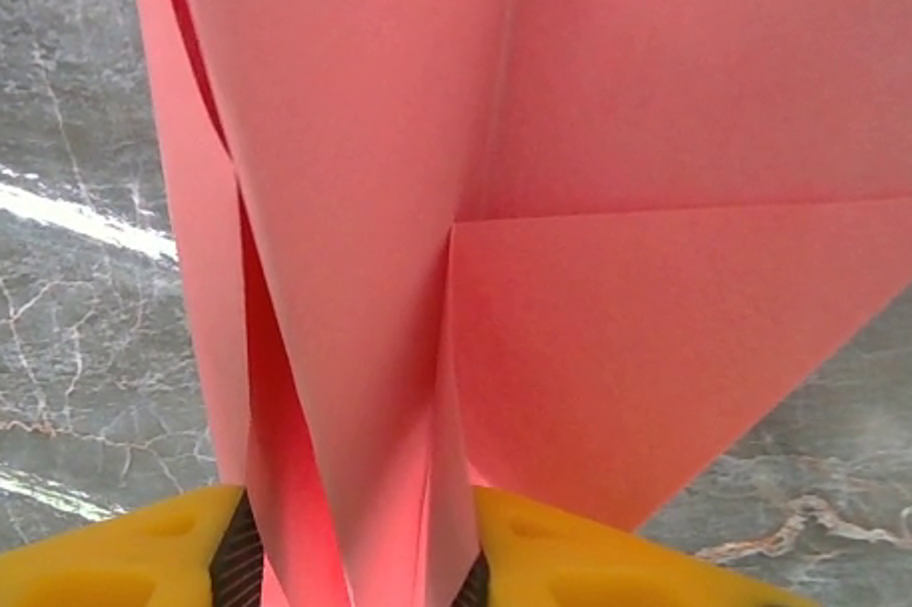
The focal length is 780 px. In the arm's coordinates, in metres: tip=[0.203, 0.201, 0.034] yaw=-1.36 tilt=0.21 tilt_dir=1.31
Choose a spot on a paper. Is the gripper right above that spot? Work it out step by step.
Paper: pixel (567, 66)
Going straight down, the gripper lands at: (365, 479)
Gap right in the picture ≈ 0.021 m
Gap up in the picture ≈ 0.052 m
Picture right, in the arm's axes = (cos(yaw), sin(yaw)) = (cos(-1.36), sin(-1.36)) = (0.209, -0.978)
Picture up, in the arm's axes = (-sin(yaw), cos(yaw)) = (0.978, 0.209)
Move = gap right × picture right + gap up × picture up = 0.021 × (0.209, -0.978) + 0.052 × (0.978, 0.209) = (0.055, -0.010) m
New position = tip + move = (0.203, 0.201) + (0.055, -0.010) = (0.258, 0.191) m
Length of the move = √(0.055² + (-0.010)²) = 0.056 m
Lined up (within 0.02 m)? 0.056 ≥ 0.02, so no
